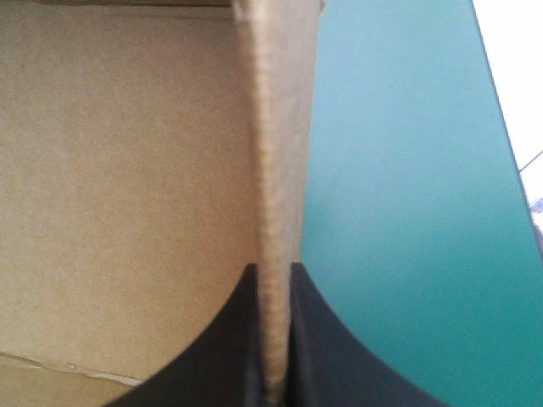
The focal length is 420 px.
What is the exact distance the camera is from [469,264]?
0.871 feet

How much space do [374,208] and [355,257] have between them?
33 millimetres

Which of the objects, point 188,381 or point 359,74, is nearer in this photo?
point 188,381

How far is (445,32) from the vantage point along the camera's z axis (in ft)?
0.830

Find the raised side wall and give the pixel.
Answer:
(276, 127)

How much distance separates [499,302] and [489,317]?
0.011 metres

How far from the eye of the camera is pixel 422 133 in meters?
0.257

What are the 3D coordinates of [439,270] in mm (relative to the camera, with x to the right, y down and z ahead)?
(106, 54, 265)

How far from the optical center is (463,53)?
25.4 centimetres

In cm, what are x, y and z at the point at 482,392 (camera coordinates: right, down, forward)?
(13.6, 13.5, 27.3)

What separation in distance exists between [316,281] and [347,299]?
0.073 feet

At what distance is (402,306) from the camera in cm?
26.5

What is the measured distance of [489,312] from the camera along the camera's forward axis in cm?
26.8

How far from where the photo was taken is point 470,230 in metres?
0.264

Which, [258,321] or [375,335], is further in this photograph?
[375,335]

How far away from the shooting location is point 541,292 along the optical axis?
269mm

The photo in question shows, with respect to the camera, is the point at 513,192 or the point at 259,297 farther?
the point at 513,192

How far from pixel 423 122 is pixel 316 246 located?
0.100 m
